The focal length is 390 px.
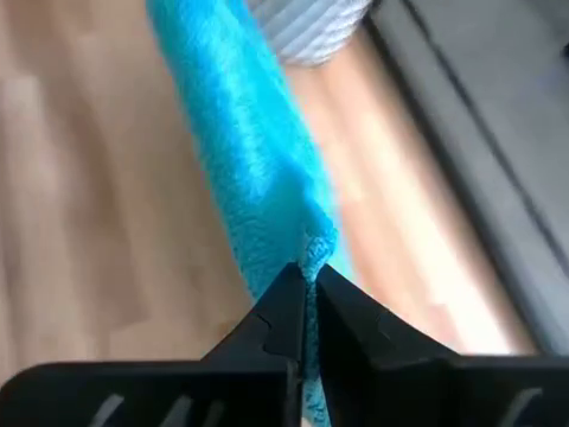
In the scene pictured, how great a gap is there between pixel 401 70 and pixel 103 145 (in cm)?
35.1

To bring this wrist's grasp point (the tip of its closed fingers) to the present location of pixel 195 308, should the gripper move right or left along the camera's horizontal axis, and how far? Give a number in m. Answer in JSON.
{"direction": "left", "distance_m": 0.075}

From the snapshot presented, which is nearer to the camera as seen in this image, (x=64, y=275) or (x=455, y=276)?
(x=64, y=275)

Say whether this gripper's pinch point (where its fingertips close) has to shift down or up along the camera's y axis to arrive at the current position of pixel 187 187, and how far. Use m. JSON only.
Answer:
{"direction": "up", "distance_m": 0.041}

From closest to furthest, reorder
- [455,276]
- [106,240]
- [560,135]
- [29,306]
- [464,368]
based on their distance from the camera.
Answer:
[464,368], [29,306], [106,240], [455,276], [560,135]

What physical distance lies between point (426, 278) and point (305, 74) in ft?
0.81

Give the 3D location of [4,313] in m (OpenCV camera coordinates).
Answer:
(-0.186, 0.066, 0.248)

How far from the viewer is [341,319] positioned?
7.3cm

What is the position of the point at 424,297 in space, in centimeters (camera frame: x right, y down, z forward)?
(13.0, 7.7, 35.9)

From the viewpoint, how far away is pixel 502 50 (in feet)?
7.12

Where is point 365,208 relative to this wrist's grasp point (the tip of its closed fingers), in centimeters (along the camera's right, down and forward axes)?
(7.1, -2.4, 26.9)

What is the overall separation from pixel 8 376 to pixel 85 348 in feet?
0.15

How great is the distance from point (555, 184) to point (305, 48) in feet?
6.34

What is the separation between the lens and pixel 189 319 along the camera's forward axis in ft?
0.93

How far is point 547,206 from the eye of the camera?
1780 mm

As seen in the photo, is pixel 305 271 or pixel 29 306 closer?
pixel 305 271

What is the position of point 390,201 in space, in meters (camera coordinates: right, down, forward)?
(0.106, -0.013, 0.391)

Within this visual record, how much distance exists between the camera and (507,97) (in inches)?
79.19

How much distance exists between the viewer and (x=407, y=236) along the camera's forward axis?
1.246 ft

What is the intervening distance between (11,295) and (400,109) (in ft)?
1.35

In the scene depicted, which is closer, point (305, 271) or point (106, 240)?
point (305, 271)

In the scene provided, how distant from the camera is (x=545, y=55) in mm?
2289

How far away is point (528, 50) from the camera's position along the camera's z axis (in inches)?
88.72

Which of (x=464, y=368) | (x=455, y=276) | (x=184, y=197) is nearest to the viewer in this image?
(x=464, y=368)

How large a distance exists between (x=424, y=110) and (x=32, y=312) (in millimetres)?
437

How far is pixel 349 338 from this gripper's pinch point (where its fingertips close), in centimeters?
4.2

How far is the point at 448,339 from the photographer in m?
0.35
